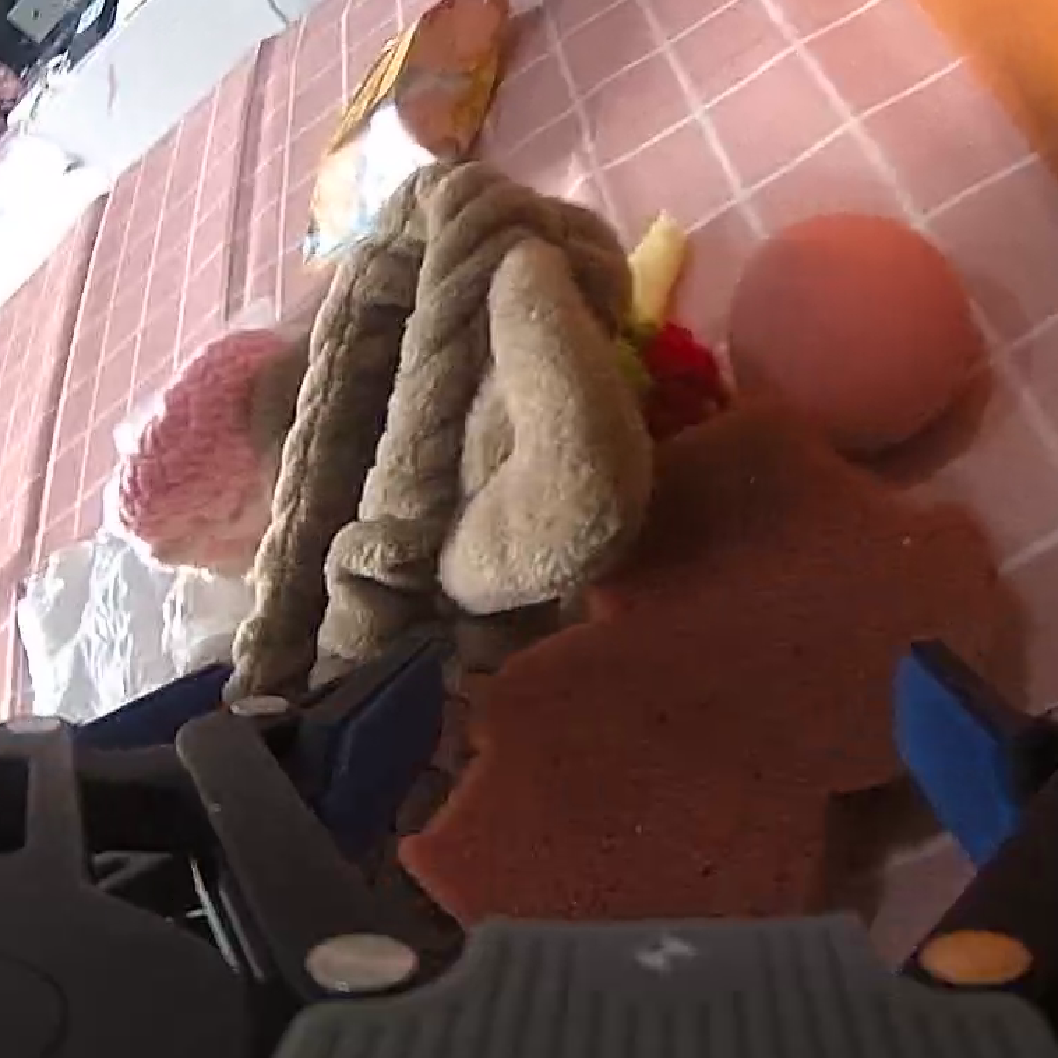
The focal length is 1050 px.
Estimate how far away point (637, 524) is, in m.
0.172
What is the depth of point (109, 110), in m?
1.493
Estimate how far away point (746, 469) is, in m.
0.219
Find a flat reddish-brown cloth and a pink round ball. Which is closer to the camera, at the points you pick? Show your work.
Flat reddish-brown cloth: pixel (746, 660), depth ≈ 20.3 cm
Pink round ball: pixel (857, 325), depth ≈ 22.4 cm
Comparison: 20.3 < 22.4
Closer to the camera: flat reddish-brown cloth
